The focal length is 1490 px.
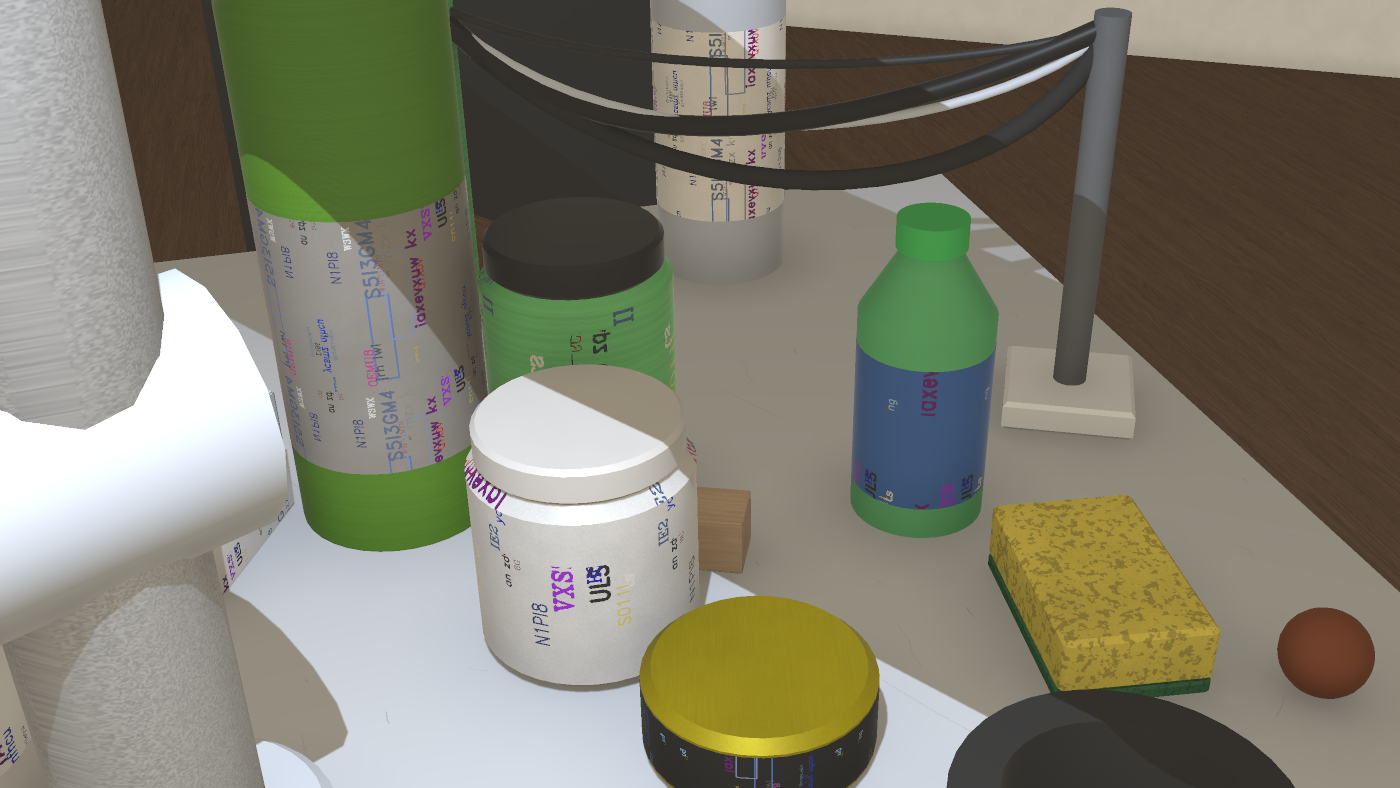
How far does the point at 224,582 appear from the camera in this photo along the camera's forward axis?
0.62m

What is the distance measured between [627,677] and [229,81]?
27.2cm

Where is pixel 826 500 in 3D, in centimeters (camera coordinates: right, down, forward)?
(5.8, 4.8, 67.6)

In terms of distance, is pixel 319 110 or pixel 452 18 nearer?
pixel 319 110

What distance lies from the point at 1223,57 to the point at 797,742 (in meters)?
3.23

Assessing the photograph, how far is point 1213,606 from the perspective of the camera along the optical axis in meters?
0.60

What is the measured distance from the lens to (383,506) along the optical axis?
2.087ft

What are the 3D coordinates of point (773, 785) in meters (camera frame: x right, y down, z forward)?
(0.025, 0.131, 0.497)

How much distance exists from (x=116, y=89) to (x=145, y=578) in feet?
0.41

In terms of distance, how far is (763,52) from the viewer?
0.81 metres

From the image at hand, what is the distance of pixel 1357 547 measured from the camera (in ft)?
5.79

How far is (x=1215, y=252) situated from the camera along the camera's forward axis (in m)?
2.50

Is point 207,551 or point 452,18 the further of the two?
point 452,18

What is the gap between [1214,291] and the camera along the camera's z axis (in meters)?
2.37

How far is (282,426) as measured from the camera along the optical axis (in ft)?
2.44

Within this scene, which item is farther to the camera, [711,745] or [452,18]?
[452,18]

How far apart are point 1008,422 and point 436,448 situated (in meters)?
0.28
